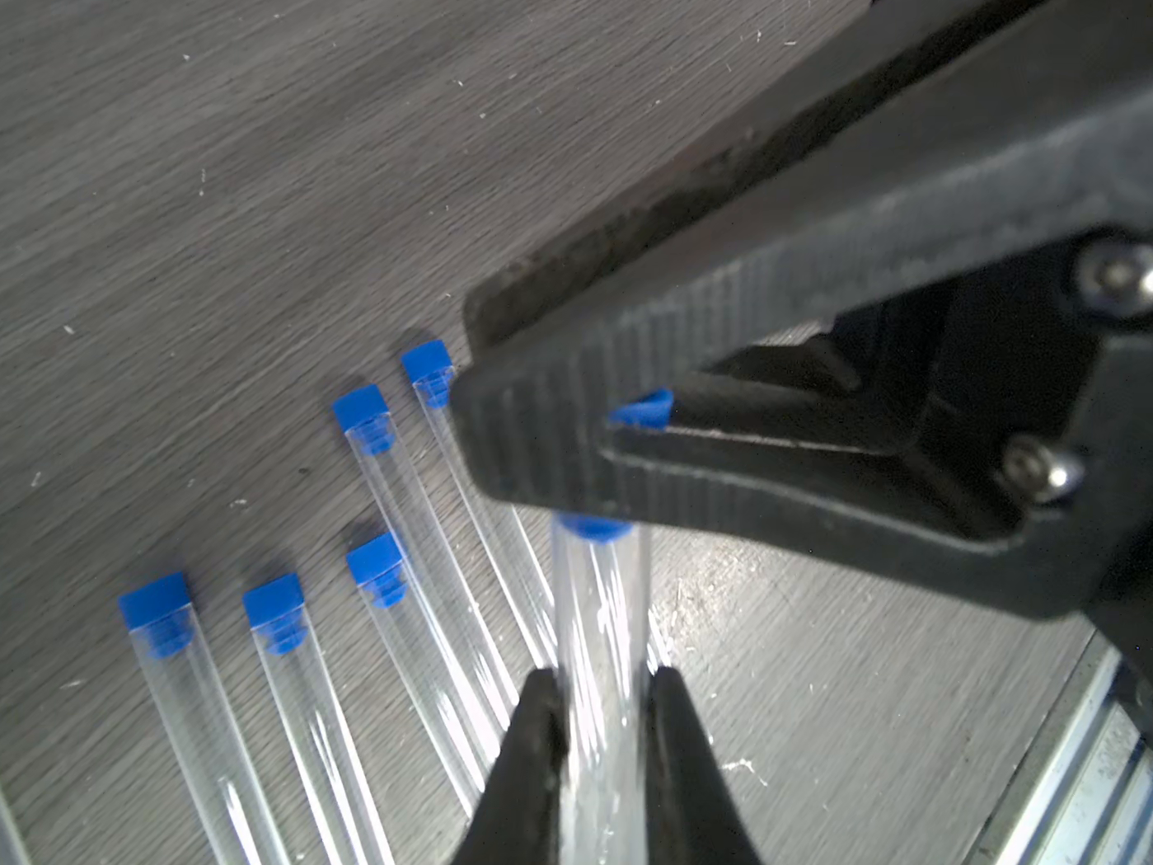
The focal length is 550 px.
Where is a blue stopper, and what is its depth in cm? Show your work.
Pixel: (274, 604)
Opposite edges: (268, 583), (292, 651)
Size in pixels = √((292 − 268)² + (651 − 583)²) = 72 px
Physical size ≈ 2.2 cm
Distance = focal length × physical size ÷ size in pixels = 550 × 2.2 ÷ 72 = 16.8 cm
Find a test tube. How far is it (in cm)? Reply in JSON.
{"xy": [158, 610], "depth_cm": 16.8}
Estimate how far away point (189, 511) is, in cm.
17.4
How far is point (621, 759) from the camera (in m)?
0.081
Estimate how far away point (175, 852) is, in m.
0.163
